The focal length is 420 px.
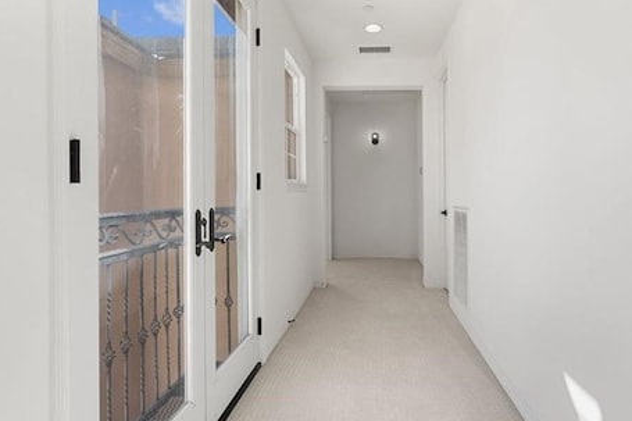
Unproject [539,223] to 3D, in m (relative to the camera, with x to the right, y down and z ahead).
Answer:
(0.95, 0.05, 1.69)

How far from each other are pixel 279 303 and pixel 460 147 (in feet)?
6.07

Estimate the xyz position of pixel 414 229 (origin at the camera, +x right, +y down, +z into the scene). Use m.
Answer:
(1.63, 0.31, 6.73)

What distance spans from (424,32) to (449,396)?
3.11 m

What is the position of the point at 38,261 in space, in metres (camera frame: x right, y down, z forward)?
(-0.58, 0.11, 0.98)

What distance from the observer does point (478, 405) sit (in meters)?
2.05

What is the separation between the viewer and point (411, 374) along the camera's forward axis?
2429mm

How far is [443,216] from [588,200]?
3.28 metres

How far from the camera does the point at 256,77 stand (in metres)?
2.57

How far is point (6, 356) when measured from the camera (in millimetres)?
905

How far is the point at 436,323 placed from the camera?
336 cm

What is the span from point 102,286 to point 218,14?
1.43 m

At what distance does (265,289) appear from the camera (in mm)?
2738

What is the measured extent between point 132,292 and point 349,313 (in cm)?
250

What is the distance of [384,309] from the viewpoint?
12.6 ft

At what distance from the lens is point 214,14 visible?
6.64 feet

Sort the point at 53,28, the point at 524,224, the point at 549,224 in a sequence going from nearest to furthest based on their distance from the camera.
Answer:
the point at 53,28
the point at 549,224
the point at 524,224

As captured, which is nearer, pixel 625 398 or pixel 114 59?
pixel 625 398

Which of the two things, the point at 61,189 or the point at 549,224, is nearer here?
the point at 61,189

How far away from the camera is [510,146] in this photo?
204 centimetres

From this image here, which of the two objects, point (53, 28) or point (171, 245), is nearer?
point (53, 28)

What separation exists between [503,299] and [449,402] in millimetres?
605

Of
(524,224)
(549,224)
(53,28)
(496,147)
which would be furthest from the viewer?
(496,147)
